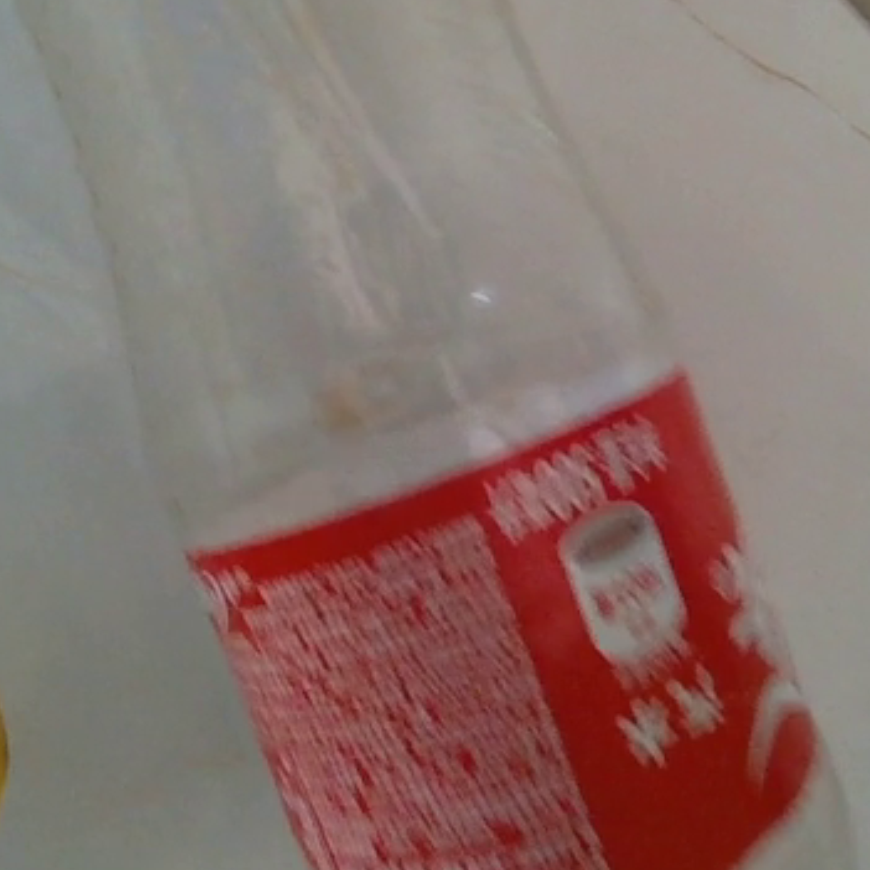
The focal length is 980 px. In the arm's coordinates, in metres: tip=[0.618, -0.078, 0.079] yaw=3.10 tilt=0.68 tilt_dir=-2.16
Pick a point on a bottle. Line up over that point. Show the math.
Bottle: at (432, 462)
Where the gripper would land: (458, 713)
Error right in the image ≈ -0.005 m
Error up in the image ≈ 0.024 m
Image right, in the arm's axes = (cos(yaw), sin(yaw)) = (cos(3.10), sin(3.10)) = (-0.999, 0.042)
Image up, in the arm's axes = (-sin(yaw), cos(yaw)) = (-0.042, -0.999)
Move = error right × image right + error up × image up = -0.005 × (-0.999, 0.042) + 0.024 × (-0.042, -0.999) = (0.004, -0.024) m
Target = tip + move = (0.618, -0.078) + (0.004, -0.024) = (0.622, -0.102) m
Length of the move = √(0.004² + (-0.024)²) = 0.024 m
Lined up already (within 0.02 m)? 0.024 ≥ 0.02, so no
